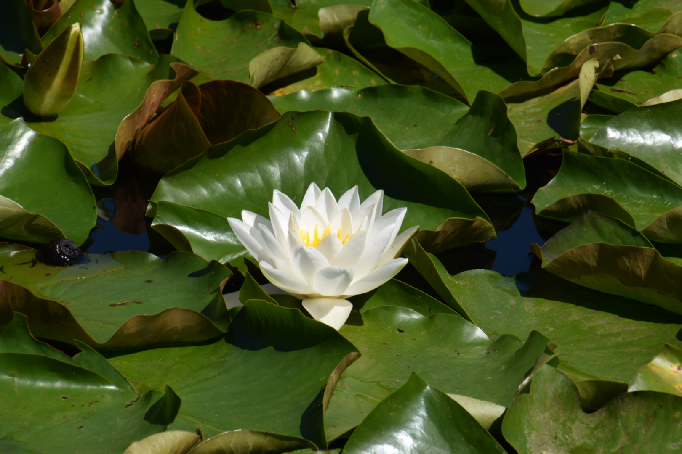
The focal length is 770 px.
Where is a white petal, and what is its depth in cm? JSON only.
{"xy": [376, 277], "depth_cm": 48.4}
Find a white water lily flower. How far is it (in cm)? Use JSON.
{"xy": [326, 247], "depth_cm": 47.6}
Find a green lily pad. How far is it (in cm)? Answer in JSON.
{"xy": [331, 168], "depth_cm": 57.6}
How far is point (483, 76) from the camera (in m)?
0.72
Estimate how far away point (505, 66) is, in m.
0.74
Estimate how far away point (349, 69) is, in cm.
72.1
